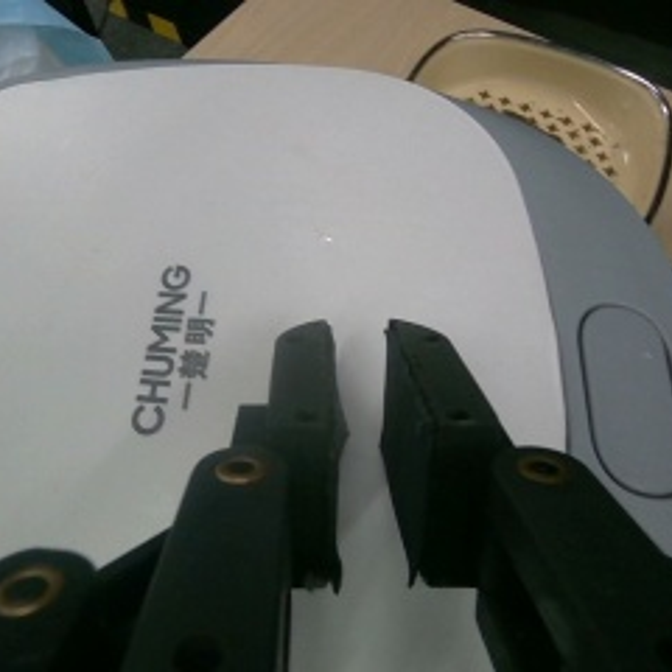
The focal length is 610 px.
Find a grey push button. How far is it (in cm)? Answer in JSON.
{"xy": [634, 418], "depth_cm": 12.1}
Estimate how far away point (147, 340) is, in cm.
10.6
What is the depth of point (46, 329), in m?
0.106
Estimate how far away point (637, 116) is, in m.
0.336
